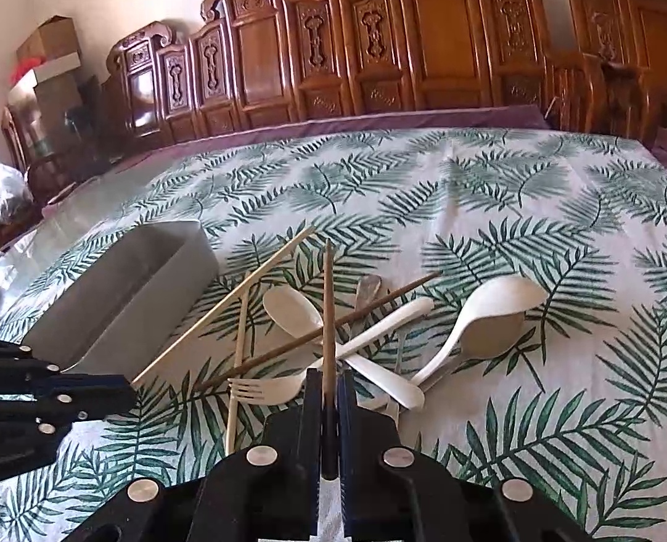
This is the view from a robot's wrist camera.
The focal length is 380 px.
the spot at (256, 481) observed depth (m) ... 0.069
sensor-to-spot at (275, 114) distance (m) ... 1.386
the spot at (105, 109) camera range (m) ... 1.697
